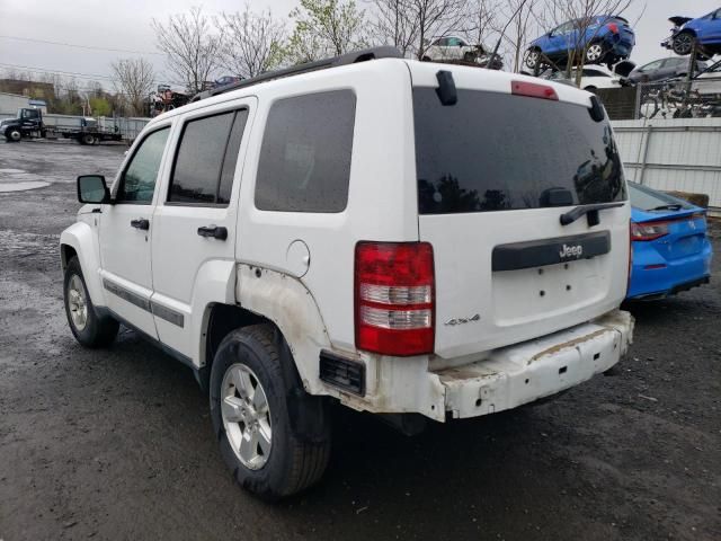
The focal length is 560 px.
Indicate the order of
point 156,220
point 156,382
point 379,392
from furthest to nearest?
1. point 156,382
2. point 156,220
3. point 379,392

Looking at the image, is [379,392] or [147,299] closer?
[379,392]

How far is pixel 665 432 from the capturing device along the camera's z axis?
3.57 m

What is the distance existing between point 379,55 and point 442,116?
0.55 m

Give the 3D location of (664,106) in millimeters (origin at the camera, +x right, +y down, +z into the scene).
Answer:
(7726, -4171, 14234)

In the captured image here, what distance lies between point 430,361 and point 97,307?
10.8ft

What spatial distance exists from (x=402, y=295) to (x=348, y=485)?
133cm

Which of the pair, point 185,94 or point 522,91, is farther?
point 185,94

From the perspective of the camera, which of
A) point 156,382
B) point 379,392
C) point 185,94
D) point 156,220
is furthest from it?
point 185,94

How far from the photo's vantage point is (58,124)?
5069cm

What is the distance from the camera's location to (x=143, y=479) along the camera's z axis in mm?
2979

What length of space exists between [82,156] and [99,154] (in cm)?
212

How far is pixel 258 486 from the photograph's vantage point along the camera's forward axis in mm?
2727

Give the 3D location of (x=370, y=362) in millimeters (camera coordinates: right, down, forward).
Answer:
(38, 362, 2203)

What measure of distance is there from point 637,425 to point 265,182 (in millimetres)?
2862

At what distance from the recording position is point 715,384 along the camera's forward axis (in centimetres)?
430

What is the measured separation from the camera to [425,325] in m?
2.17

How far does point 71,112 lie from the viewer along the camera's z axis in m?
77.3

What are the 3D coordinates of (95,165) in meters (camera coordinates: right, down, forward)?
(-13.05, -5.18, 27.52)

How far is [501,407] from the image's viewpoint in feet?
7.54

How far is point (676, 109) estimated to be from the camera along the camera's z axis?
1393cm

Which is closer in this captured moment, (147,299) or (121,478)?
(121,478)

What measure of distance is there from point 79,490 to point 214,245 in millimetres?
1435
